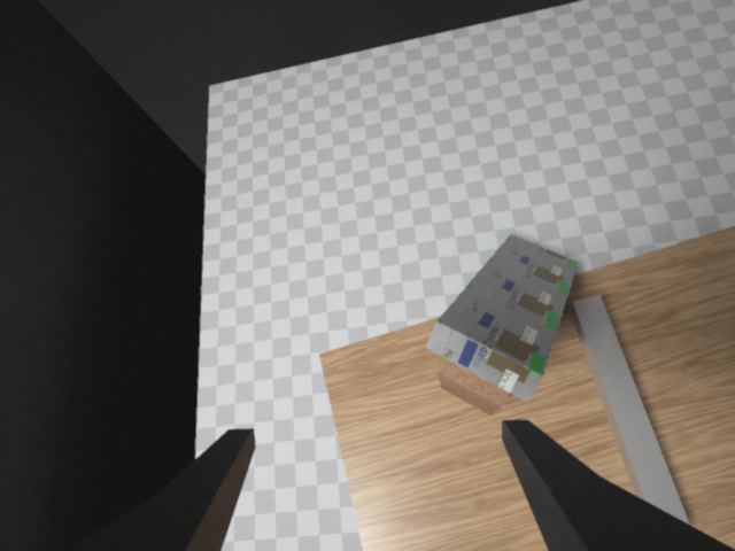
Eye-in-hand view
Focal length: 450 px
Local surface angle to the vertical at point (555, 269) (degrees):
43
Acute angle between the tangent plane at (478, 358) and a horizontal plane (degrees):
43
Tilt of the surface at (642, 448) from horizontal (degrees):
0
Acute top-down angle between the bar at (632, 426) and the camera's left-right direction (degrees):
80
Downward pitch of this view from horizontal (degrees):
68
